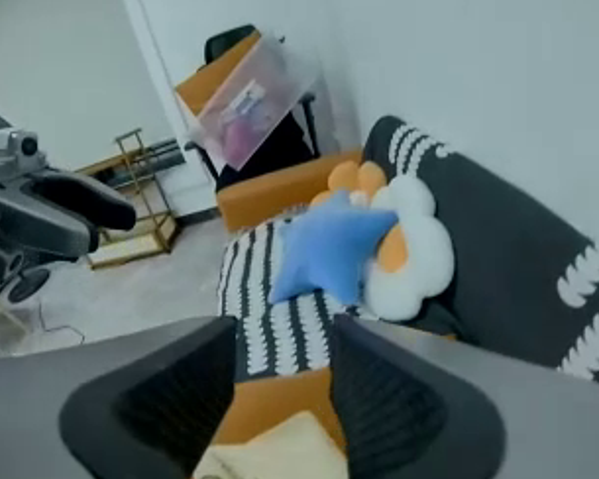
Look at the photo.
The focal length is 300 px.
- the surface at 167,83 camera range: 1.56 meters
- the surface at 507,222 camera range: 0.42 meters
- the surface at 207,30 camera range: 1.40 meters
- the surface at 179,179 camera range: 2.00 meters
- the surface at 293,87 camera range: 1.21 meters
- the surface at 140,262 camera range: 1.93 meters
